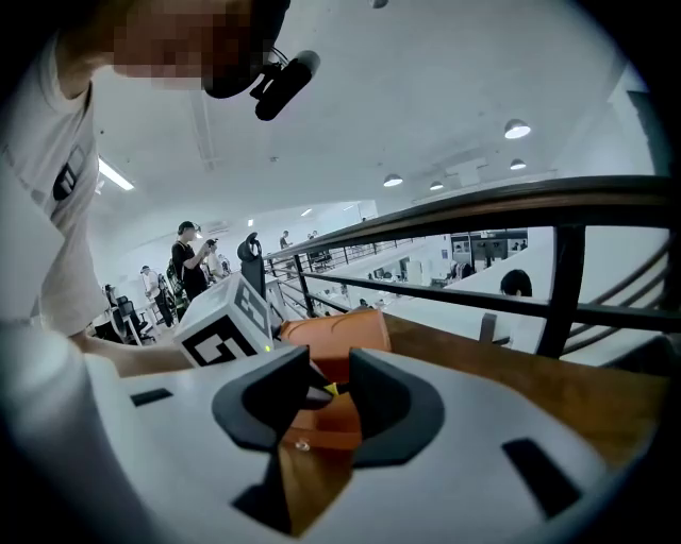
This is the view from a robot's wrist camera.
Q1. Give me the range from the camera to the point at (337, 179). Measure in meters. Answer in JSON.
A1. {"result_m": 3.842}

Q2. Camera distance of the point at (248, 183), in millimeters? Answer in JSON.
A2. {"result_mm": 2922}

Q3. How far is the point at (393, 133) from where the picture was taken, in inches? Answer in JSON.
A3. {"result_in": 104.4}

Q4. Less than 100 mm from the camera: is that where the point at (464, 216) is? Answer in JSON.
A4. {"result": false}

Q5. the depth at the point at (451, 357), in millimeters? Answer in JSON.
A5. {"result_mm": 226}

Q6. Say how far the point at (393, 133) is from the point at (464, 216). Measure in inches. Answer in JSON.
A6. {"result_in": 150.0}

